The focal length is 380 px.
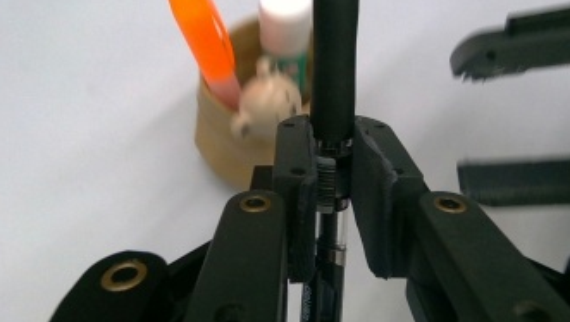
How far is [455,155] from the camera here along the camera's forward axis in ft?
0.880

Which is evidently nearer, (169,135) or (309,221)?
(309,221)

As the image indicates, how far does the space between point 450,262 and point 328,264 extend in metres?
0.042

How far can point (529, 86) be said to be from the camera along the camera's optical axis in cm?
30.4

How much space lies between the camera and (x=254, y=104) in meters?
0.156

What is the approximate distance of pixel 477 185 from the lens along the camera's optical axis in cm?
14.0

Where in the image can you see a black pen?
(334, 49)

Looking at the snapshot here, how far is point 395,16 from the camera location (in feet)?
1.066

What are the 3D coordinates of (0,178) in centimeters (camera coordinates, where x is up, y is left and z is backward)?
(-1.0, 17.3, -23.7)

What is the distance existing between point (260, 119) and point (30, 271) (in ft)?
0.537

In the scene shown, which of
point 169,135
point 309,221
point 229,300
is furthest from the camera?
point 169,135

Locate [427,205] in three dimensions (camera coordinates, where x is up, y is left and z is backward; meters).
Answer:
(-0.009, -0.028, -0.073)

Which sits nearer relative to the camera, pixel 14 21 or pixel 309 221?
pixel 309 221

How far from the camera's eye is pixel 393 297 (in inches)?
8.81

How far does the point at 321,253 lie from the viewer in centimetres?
9.8

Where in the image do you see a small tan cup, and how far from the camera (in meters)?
(217, 140), 0.203 meters

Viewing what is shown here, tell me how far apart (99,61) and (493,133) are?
11.92 inches

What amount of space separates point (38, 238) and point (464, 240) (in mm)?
237

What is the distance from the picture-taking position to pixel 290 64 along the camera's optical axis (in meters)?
0.193
